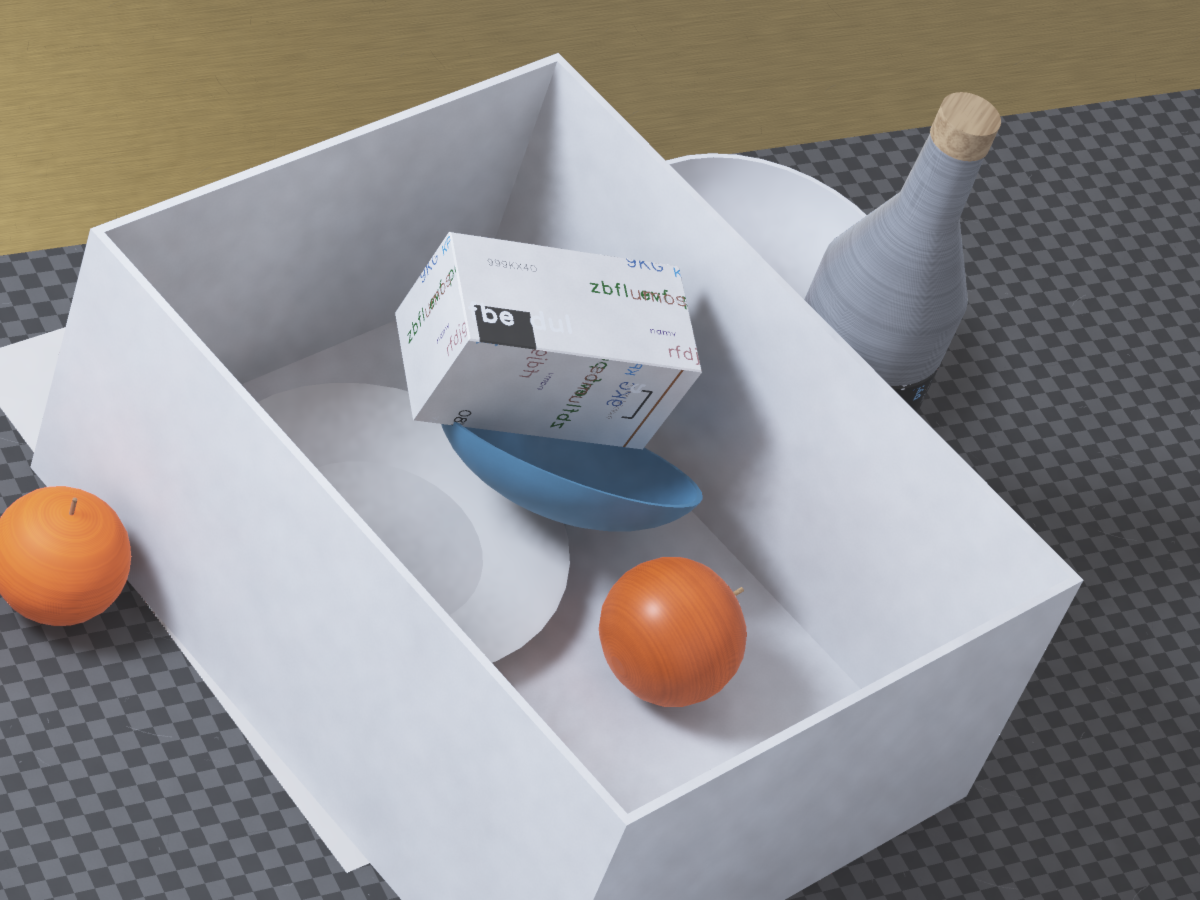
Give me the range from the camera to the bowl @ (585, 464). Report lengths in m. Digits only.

2.11

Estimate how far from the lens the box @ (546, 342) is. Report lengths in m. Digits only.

1.98

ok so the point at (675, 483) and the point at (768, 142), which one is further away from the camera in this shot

point at (768, 142)

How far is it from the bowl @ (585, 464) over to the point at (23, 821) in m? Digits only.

0.38

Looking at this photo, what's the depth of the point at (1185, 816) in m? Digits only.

2.09

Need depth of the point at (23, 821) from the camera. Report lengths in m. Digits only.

1.89

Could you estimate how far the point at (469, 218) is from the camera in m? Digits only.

2.15

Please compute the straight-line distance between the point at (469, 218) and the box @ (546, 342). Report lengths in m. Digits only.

0.19

